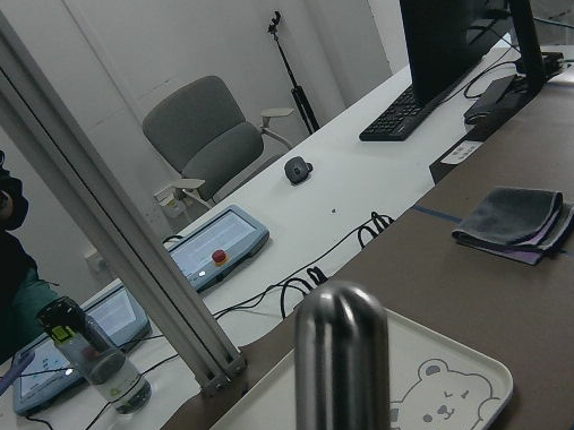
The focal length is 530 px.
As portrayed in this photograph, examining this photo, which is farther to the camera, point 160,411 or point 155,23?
point 155,23

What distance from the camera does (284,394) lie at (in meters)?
0.649

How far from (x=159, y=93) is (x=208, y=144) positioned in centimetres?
54.2

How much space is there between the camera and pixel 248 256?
3.751 ft

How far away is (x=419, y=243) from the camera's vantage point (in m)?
0.780

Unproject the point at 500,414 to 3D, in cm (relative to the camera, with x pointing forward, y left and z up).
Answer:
(51.1, -21.1, -19.7)

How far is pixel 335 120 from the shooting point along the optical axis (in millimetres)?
1601

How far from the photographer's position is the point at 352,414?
103mm

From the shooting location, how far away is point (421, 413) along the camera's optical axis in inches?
21.55

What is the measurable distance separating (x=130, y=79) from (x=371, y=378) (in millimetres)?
2628

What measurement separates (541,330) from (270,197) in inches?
34.00

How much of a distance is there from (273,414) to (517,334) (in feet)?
0.979

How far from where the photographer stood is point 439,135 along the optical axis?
1.238m

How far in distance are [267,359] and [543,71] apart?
0.876m

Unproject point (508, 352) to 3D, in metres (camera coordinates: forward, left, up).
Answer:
(0.564, -0.241, -0.150)

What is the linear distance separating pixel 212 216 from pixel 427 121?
1.996ft

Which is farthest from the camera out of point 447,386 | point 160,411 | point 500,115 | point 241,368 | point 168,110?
point 168,110

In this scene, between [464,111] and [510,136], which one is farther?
[464,111]

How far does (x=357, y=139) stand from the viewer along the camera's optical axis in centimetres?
141.8

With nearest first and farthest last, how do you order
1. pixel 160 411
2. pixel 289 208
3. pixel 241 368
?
pixel 241 368
pixel 160 411
pixel 289 208

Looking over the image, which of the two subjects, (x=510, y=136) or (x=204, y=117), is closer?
(x=510, y=136)

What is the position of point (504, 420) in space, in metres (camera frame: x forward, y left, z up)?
(0.504, -0.212, -0.200)

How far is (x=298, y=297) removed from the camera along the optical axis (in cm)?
90.4
